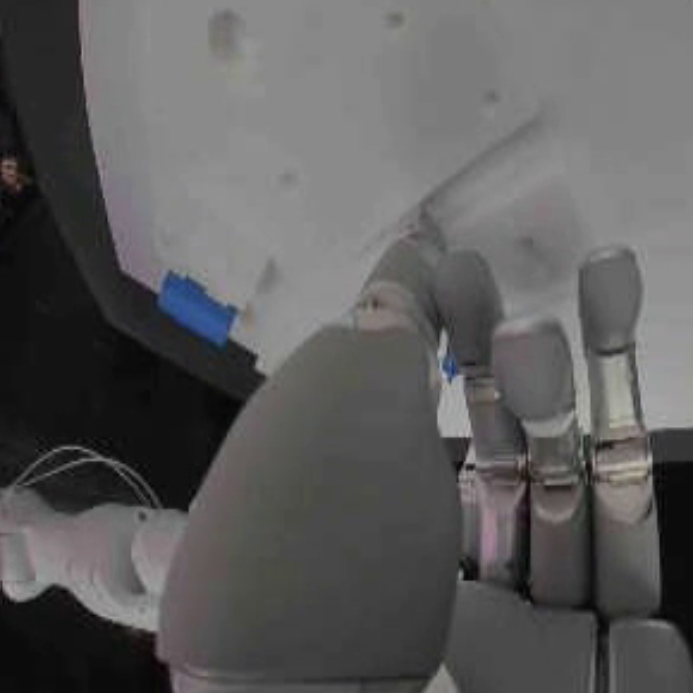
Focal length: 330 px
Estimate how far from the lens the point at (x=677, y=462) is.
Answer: About 211 mm from the camera.
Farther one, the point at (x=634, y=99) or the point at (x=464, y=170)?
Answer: Looks like the point at (x=464, y=170).
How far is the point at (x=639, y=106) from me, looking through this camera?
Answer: Estimated at 55 mm.
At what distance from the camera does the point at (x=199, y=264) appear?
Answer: 196 mm from the camera.
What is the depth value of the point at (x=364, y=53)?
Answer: 77 mm from the camera.
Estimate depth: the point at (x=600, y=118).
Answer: That's 64 mm.
